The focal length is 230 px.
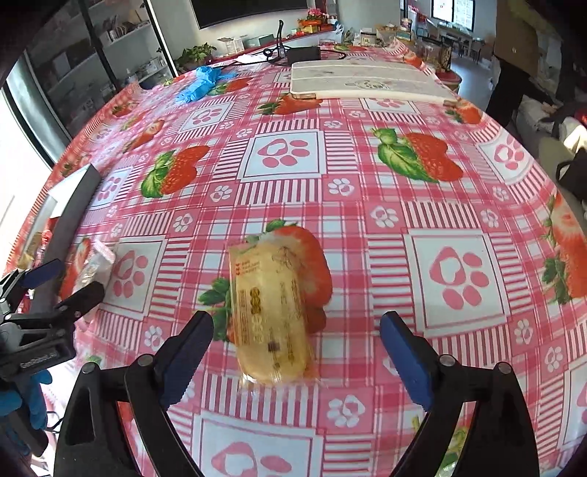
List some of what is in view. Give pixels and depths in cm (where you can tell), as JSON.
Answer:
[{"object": "black adapter", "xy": [303, 55]}, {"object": "pale board", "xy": [371, 83], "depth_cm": 24.1}]

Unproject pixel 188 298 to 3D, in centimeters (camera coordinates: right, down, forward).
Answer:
(-7.2, 3.2, 13.8)

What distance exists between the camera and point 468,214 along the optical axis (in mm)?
138

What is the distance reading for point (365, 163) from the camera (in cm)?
17.4

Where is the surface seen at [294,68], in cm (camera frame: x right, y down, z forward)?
(-0.2, -32.3, 30.4)

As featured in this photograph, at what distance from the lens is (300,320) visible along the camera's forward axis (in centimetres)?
11.0

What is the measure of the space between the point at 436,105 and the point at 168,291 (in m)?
0.379

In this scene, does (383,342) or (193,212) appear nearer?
(383,342)

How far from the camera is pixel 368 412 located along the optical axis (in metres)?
0.092

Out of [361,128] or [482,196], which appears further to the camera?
[361,128]

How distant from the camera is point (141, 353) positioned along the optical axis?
12.1 centimetres

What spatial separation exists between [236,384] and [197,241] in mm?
104

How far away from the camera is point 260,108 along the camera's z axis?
247 millimetres

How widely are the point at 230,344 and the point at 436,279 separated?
0.431 feet

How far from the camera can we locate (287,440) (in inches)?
3.50

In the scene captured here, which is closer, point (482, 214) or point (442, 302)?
point (442, 302)

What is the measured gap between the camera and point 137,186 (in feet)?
0.694

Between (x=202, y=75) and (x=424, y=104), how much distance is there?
0.414m
